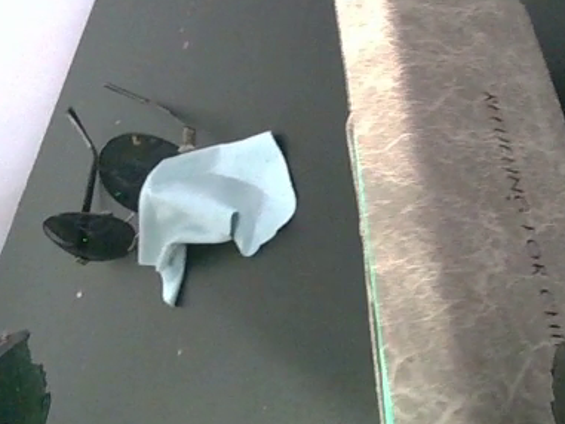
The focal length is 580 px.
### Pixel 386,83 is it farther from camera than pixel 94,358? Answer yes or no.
no

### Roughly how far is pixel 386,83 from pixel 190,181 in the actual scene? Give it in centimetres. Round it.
20

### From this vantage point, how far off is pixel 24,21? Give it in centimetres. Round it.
66

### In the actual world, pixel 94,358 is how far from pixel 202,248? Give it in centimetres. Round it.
13

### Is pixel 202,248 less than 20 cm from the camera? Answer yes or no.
no

